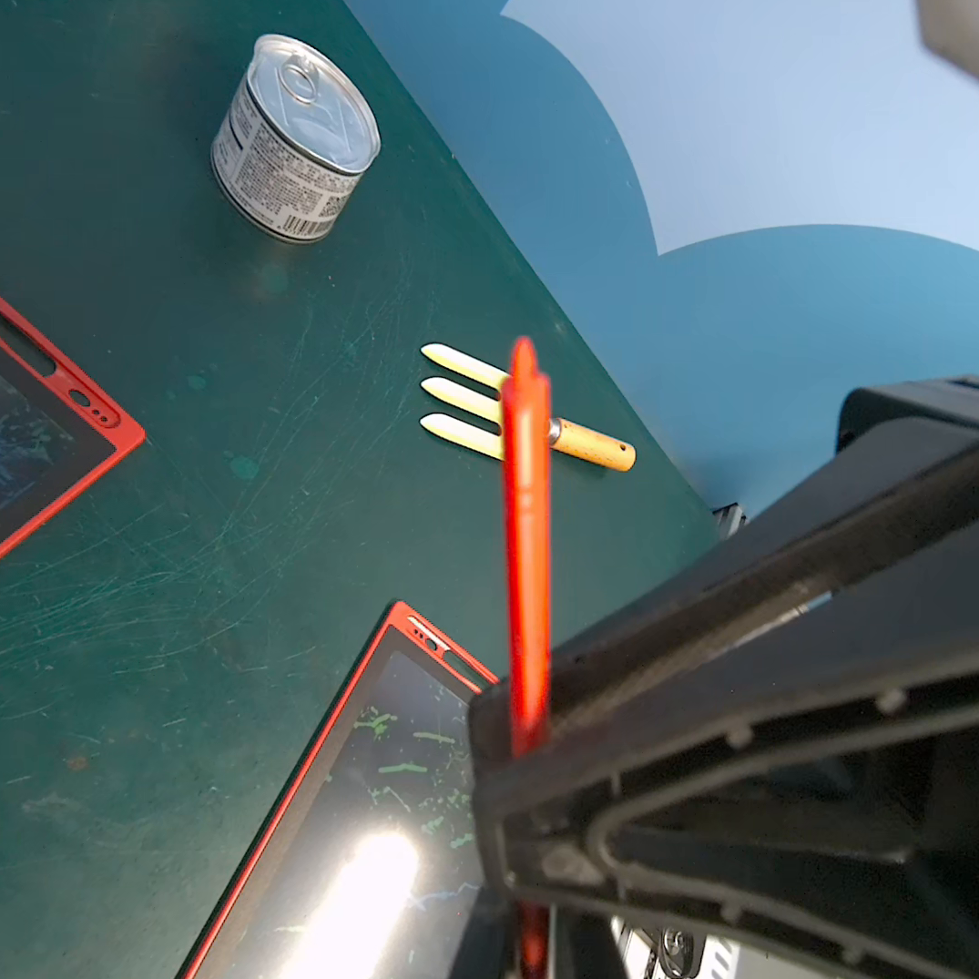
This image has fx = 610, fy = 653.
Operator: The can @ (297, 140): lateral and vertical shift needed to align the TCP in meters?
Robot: Jog 0.123 meters left and 0.110 meters up.
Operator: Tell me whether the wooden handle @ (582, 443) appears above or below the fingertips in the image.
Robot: In the image, the wooden handle @ (582, 443) is above the fingertips.
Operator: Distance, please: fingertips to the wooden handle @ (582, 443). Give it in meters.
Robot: Looks like 0.396 meters.
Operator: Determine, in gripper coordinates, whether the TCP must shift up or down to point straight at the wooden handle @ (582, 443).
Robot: Go down.
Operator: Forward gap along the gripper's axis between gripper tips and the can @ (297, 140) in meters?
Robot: 0.301 meters along the approach axis.
